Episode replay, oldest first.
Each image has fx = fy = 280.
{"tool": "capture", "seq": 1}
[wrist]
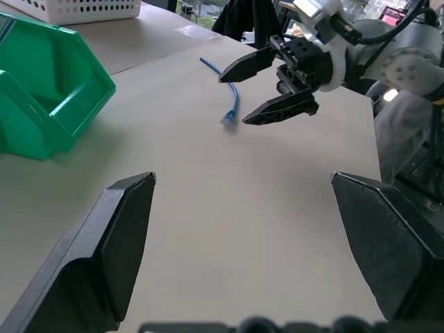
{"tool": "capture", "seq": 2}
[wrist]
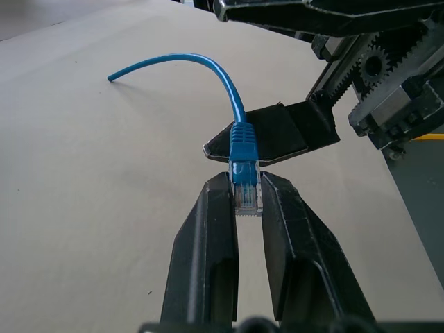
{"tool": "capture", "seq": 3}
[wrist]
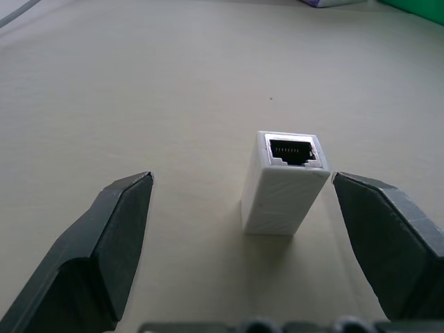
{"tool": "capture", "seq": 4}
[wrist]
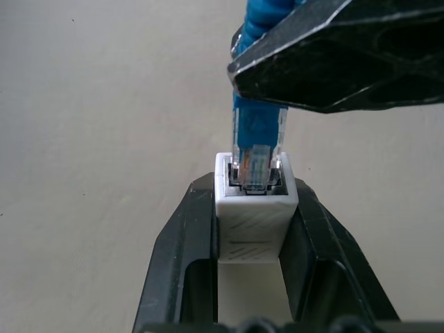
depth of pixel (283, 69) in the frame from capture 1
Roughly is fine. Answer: ~12 in.
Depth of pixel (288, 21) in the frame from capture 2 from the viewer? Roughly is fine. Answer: ~3 in.
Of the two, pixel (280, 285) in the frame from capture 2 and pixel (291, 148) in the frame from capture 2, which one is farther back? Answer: Pixel (291, 148) in the frame from capture 2.
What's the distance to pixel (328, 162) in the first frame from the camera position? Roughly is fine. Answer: ~14 in.
